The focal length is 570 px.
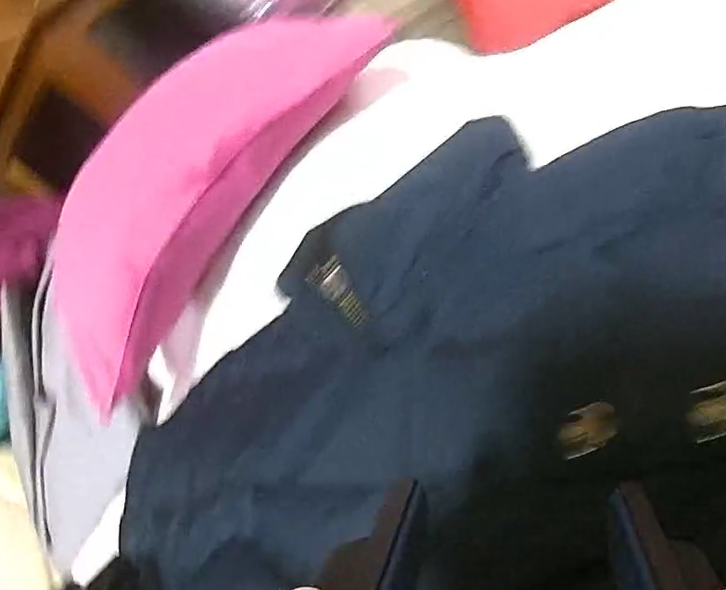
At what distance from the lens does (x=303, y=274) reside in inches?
12.93

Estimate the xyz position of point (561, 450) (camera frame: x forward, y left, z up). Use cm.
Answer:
(15.7, -5.8, -4.6)

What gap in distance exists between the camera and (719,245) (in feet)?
0.531

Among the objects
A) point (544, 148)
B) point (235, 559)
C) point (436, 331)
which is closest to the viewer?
point (235, 559)

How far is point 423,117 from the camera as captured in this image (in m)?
0.450

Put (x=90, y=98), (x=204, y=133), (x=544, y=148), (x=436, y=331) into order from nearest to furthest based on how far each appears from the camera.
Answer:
1. (x=436, y=331)
2. (x=544, y=148)
3. (x=204, y=133)
4. (x=90, y=98)

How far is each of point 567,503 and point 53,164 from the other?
101.7cm

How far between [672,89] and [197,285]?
0.440 meters

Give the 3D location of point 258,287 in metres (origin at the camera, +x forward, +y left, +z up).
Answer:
(0.501, 0.093, 0.008)

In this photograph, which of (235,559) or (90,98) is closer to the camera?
(235,559)

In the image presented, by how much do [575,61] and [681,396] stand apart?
1.064ft

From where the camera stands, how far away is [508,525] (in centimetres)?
15.6

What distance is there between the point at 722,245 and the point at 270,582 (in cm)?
20.7

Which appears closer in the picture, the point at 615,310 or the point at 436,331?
the point at 615,310

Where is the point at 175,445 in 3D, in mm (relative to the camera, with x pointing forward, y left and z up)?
(381, 137, -101)

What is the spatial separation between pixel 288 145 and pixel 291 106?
44 millimetres

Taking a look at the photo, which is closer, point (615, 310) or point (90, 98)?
point (615, 310)

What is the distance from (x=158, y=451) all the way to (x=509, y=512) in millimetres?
308

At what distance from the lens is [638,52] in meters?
0.332

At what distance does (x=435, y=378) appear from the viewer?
0.237 meters

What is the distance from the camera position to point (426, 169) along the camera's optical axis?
1.013 feet

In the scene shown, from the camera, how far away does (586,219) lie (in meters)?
0.224

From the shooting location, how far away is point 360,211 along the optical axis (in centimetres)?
32.5
